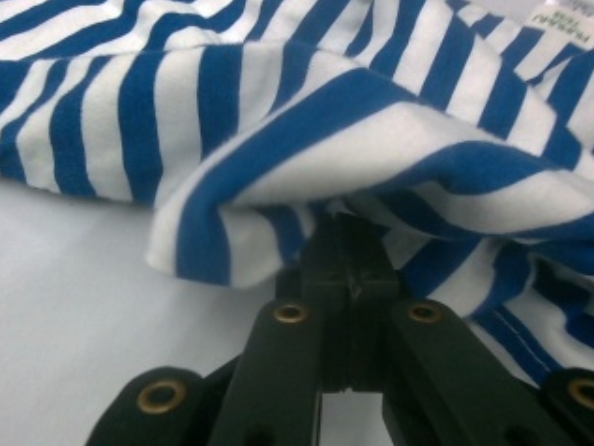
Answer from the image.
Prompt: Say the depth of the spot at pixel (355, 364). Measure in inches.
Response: About 3.1 inches.

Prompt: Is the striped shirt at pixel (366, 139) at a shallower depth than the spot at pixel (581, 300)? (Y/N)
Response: Y

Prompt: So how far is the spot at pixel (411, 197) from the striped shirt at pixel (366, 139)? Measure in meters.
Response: Roughly 0.020 meters.

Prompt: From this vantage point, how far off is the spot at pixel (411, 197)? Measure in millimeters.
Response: I'd estimate 86 millimeters.

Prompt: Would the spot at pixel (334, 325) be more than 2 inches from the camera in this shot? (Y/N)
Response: Y

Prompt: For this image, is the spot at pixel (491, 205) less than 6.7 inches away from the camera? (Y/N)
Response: Y

